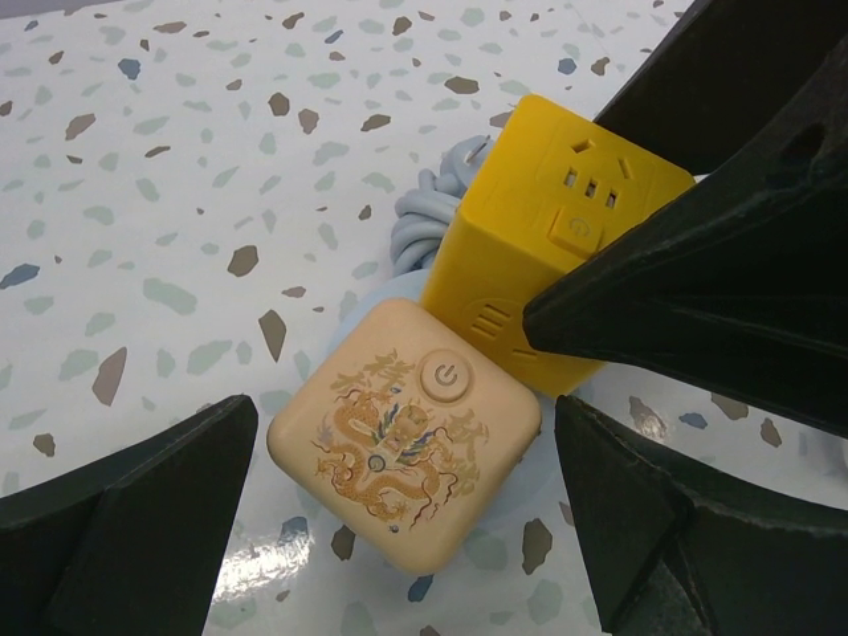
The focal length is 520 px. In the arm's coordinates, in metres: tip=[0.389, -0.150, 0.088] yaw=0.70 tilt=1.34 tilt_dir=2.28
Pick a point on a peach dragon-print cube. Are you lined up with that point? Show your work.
Peach dragon-print cube: pixel (406, 457)
Where the gripper would land if lowered vertically: (403, 407)
Error right in the picture: about 0.001 m
Error up in the picture: about -0.017 m
Picture right, in the arm's axes = (cos(yaw), sin(yaw)) = (cos(0.70), sin(0.70)) = (0.765, 0.644)
Picture up, in the arm's axes = (-sin(yaw), cos(yaw)) = (-0.644, 0.765)
Move = error right * picture right + error up * picture up = 0.001 * (0.765, 0.644) + (-0.017) * (-0.644, 0.765) = (0.012, -0.012) m
Target = tip + move = (0.389, -0.150) + (0.012, -0.012) = (0.401, -0.162) m
Distance to move = sqrt(0.012^2 + (-0.012)^2) = 0.017 m
Lined up (within 0.02 m)? 0.017 < 0.02, so yes
